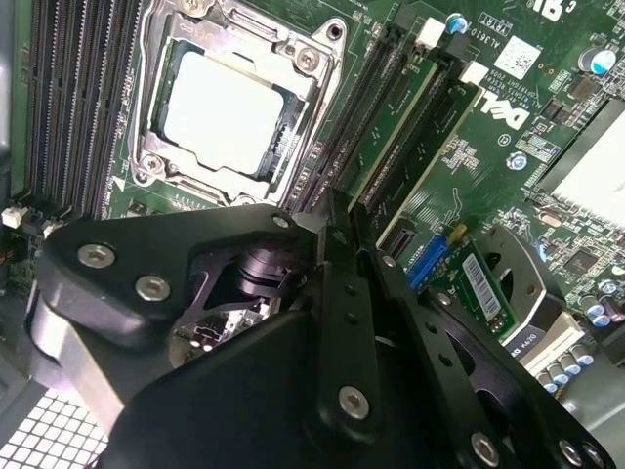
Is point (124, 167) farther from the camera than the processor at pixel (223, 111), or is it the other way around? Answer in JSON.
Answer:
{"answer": "point (124, 167)"}
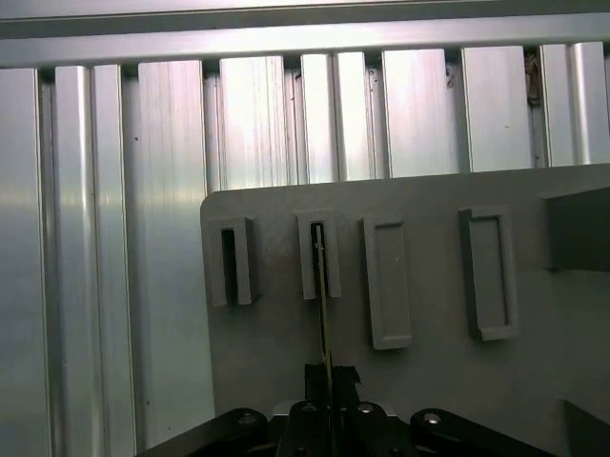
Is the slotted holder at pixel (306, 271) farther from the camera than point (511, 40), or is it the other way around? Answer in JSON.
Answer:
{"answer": "point (511, 40)"}
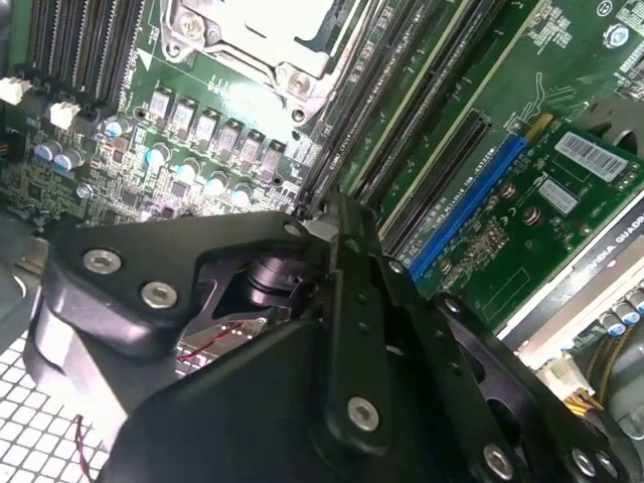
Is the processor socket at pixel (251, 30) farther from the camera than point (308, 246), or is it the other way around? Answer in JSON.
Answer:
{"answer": "processor socket at pixel (251, 30)"}
